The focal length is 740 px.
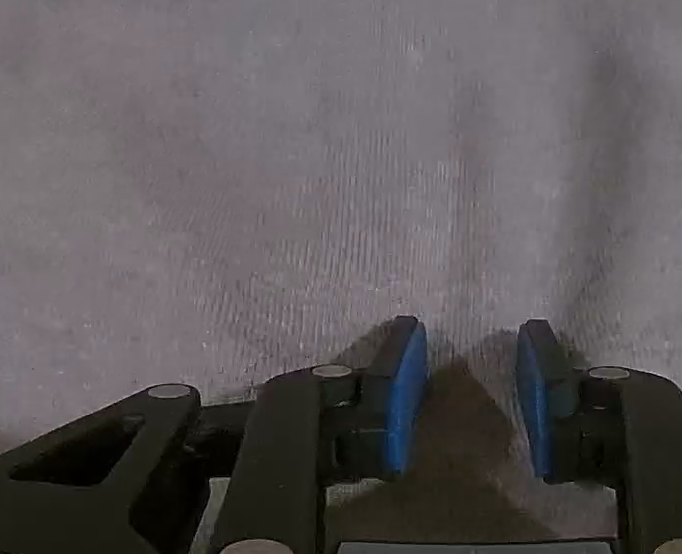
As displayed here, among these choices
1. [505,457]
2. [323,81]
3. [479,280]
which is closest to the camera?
[505,457]

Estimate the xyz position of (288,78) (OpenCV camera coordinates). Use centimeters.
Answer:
(-1.4, -5.0, 18.4)

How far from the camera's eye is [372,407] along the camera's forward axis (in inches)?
4.12

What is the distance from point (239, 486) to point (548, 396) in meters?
0.050

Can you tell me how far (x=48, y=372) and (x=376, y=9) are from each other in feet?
0.445

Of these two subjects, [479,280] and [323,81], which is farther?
[323,81]

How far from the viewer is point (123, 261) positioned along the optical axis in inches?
5.87

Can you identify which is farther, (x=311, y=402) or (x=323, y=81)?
(x=323, y=81)

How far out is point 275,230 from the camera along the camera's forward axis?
15.6 centimetres

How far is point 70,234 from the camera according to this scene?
0.499ft

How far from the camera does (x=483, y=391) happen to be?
0.452 ft

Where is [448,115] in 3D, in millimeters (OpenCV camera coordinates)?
(27, -40, 179)

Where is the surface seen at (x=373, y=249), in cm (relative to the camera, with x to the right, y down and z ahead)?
(0.7, -0.6, 15.5)

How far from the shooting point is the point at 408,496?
125mm

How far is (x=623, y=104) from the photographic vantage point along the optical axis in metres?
0.186

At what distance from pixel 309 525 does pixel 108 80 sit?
0.460ft

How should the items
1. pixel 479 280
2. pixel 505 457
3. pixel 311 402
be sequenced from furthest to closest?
1. pixel 479 280
2. pixel 505 457
3. pixel 311 402

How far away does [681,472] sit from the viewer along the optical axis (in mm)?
74

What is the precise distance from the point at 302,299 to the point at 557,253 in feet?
0.189

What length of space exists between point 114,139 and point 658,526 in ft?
0.473

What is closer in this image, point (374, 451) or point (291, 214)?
point (374, 451)

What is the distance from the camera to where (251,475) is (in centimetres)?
8.0

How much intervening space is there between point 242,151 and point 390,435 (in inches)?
3.51
